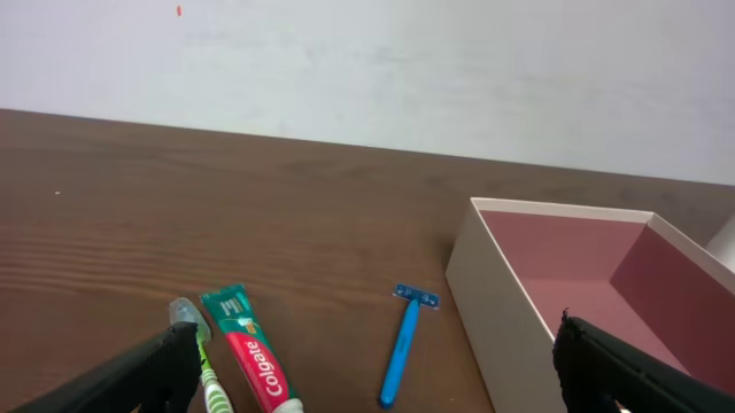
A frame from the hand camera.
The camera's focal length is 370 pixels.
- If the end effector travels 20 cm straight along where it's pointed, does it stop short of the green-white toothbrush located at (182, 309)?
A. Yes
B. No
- B
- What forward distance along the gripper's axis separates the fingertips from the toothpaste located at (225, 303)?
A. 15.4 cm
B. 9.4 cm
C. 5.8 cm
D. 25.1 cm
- A
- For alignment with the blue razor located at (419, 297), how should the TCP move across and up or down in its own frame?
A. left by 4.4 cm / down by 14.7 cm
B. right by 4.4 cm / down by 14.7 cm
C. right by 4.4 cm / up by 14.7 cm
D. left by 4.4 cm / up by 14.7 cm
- B
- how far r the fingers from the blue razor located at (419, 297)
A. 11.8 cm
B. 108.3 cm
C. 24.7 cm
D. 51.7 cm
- C
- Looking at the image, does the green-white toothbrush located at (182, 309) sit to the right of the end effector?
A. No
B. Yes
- A
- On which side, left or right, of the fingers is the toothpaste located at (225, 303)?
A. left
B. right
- A
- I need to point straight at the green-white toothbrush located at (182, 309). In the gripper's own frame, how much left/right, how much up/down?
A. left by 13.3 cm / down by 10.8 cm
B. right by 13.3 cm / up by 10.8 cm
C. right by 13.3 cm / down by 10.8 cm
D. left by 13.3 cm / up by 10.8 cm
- A
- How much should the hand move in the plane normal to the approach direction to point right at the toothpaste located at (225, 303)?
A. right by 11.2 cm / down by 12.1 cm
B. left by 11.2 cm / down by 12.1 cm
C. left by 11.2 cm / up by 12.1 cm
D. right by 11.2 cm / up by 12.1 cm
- B
